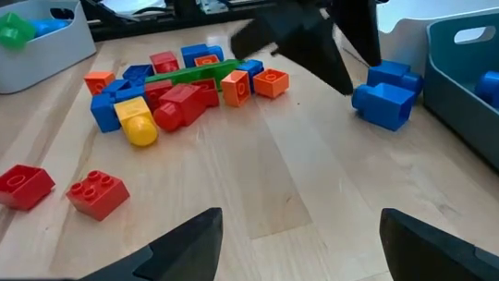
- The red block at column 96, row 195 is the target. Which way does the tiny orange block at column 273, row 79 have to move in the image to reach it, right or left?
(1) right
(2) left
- 2
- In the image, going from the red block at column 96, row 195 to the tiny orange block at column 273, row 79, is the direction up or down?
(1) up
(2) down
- 1
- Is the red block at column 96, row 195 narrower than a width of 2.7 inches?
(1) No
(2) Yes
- 2
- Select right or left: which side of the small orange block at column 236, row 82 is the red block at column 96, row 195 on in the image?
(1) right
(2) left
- 2
